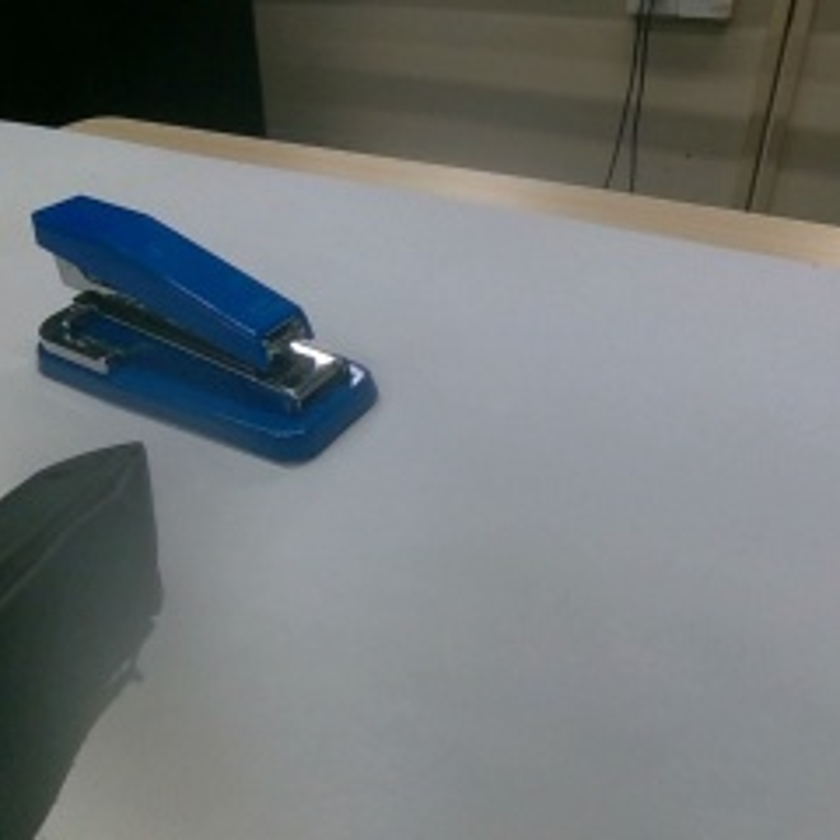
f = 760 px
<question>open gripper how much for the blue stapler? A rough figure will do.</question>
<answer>58 mm.</answer>
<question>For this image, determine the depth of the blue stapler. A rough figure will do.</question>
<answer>263 mm.</answer>
